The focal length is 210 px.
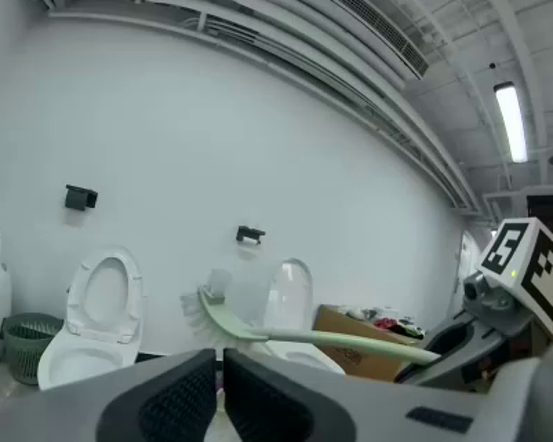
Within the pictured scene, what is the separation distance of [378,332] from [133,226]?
5.762 feet

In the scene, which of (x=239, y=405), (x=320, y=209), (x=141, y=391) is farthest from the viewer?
(x=320, y=209)

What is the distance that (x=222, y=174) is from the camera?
1.398 meters

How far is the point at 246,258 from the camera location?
1.456 metres

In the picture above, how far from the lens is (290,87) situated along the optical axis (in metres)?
1.759

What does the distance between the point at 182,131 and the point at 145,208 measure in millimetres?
584

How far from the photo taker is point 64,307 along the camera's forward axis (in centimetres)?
79.4

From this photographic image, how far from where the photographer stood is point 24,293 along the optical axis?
64.0 centimetres

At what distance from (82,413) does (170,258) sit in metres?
1.328

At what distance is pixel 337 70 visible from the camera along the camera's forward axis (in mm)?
1814

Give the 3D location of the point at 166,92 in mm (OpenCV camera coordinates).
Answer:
(-697, -923, 1209)

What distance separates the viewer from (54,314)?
0.747 m

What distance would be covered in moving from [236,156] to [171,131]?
0.478 metres

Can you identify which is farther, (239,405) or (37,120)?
(37,120)

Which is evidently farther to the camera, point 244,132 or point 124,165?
point 244,132

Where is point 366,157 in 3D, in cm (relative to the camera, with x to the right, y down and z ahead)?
(93.8, -65.6, 218.7)

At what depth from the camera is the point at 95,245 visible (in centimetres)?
94.9
